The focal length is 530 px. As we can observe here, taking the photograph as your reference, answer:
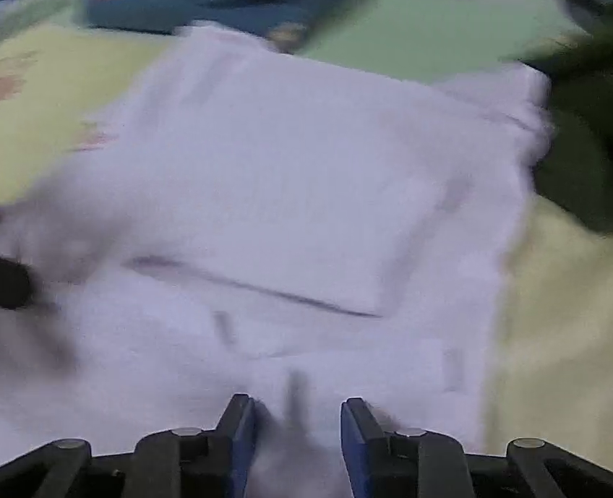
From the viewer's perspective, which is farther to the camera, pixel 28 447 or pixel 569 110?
pixel 569 110

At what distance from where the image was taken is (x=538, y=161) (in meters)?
0.289

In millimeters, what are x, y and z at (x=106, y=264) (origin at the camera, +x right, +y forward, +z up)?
(-83, 212, -6)

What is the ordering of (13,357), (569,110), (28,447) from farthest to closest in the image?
(569,110)
(13,357)
(28,447)

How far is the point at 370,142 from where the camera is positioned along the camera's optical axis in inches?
10.71

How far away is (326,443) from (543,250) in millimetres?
162

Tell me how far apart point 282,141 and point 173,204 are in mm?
69

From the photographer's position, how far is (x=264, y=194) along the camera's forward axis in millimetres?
243

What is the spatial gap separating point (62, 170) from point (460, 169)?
202mm

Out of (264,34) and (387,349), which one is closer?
(387,349)

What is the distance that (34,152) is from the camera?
0.304 meters

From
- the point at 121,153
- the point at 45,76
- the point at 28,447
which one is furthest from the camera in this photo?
the point at 45,76

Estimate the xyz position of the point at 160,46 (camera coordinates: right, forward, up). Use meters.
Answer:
(-0.122, 0.420, 0.172)

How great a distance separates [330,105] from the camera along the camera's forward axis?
297mm

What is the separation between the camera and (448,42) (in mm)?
442

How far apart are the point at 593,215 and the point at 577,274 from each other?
0.042 meters

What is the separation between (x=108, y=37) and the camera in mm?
441

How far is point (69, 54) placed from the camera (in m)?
0.416

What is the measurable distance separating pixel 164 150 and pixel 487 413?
0.651 ft

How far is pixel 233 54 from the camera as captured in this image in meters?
0.339

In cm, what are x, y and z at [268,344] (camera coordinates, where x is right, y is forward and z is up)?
(-1.4, 19.3, -3.5)

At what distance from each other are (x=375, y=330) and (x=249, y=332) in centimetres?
4.7

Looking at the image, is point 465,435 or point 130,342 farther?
point 130,342
